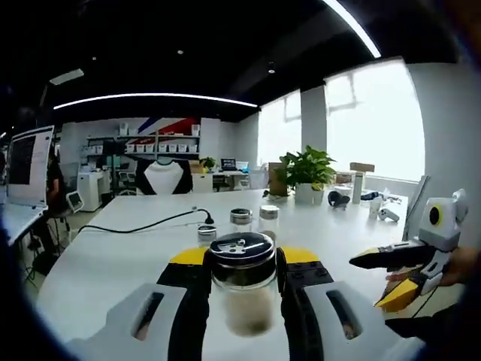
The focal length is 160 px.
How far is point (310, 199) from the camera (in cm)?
91.5
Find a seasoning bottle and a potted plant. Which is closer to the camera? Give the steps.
Seasoning bottle: pixel (241, 216), depth ≈ 35.9 cm
Potted plant: pixel (308, 172), depth ≈ 90.3 cm
Depths: 35.9 < 90.3
Closer to the camera: seasoning bottle
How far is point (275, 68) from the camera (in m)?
2.42
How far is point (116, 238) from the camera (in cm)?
35.5
